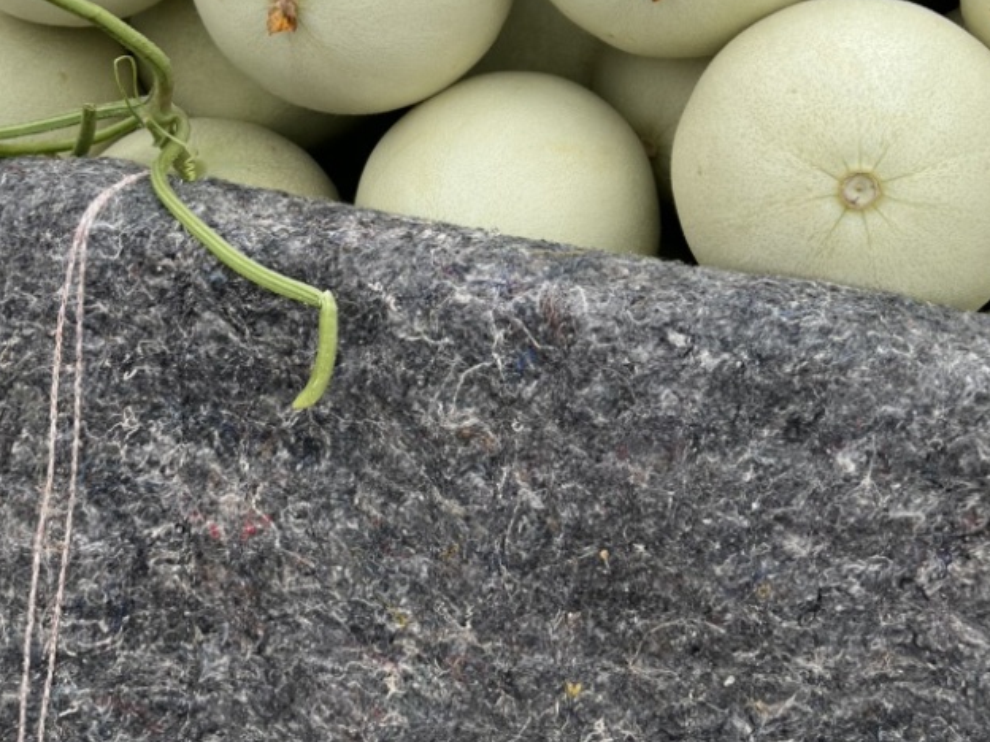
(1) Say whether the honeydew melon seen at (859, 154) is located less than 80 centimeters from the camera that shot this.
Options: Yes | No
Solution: No
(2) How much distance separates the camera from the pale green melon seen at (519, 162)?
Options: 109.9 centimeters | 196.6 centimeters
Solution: 109.9 centimeters
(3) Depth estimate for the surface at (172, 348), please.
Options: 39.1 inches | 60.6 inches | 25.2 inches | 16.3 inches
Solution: 39.1 inches
